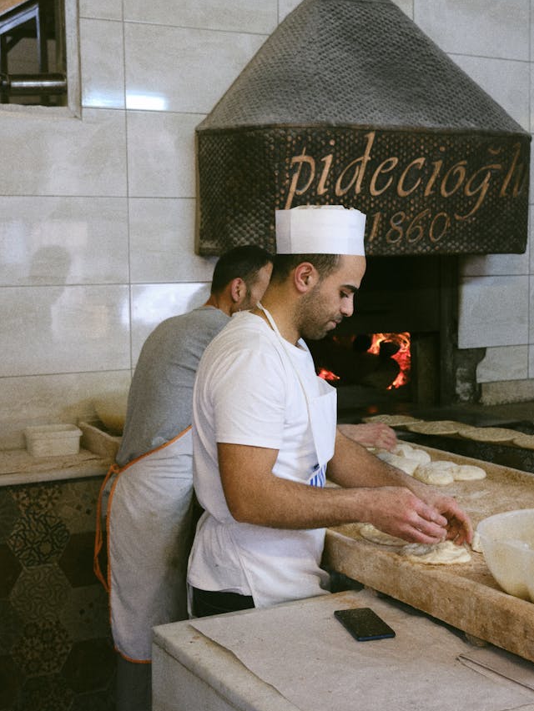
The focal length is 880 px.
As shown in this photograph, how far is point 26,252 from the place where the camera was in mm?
3631

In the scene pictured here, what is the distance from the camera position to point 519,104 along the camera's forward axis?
4.66m

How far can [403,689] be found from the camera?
1496 mm

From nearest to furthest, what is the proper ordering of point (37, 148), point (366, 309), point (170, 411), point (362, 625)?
point (362, 625)
point (170, 411)
point (37, 148)
point (366, 309)

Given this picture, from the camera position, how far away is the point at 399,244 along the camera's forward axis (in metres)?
3.82

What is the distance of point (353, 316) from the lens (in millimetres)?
4347

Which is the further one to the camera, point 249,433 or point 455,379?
point 455,379

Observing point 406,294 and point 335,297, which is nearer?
point 335,297

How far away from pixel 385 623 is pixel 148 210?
2.50m

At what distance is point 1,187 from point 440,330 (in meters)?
2.30

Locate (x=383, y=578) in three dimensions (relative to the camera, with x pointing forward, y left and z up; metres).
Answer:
(1.90, -0.25, -0.48)

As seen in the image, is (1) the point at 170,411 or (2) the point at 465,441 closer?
(1) the point at 170,411

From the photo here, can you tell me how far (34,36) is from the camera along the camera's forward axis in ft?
14.2

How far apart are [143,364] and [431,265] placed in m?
2.18

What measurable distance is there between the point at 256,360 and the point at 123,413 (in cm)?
186

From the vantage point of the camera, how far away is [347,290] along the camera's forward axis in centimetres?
197

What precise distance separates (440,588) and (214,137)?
2466mm

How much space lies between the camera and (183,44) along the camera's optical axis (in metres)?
3.87

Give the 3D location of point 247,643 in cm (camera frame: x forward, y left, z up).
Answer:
(169, 4, -55)

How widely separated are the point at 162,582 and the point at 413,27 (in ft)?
9.07

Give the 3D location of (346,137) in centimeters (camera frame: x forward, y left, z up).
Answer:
(357, -33, 89)

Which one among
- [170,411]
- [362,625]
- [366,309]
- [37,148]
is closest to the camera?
[362,625]

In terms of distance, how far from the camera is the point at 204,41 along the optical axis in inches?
154
